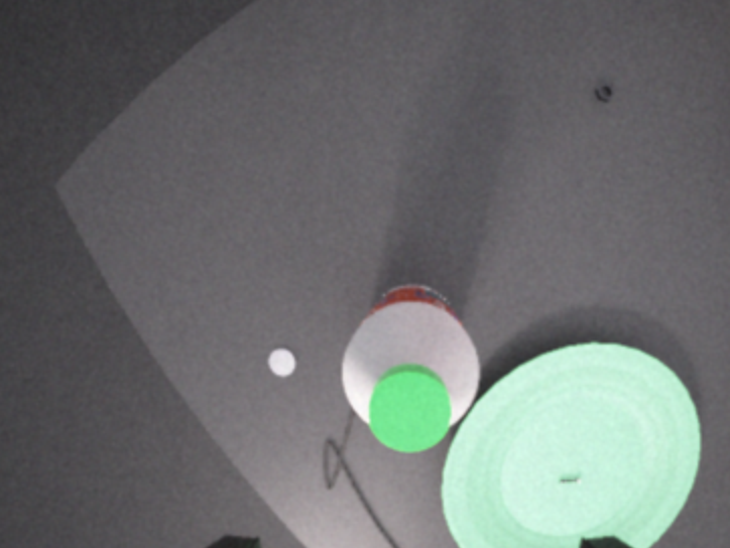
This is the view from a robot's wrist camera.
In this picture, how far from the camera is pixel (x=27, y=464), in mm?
It's about 1185 mm away.
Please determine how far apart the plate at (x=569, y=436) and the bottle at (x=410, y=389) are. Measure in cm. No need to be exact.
The distance is about 22 cm.
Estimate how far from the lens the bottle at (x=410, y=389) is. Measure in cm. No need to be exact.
15 cm, roughly.
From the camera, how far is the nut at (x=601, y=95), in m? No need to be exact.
Roughly 0.29 m from the viewpoint.
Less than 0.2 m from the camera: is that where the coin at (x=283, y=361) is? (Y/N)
N
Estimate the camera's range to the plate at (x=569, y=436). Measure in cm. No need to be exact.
Maybe 31 cm.
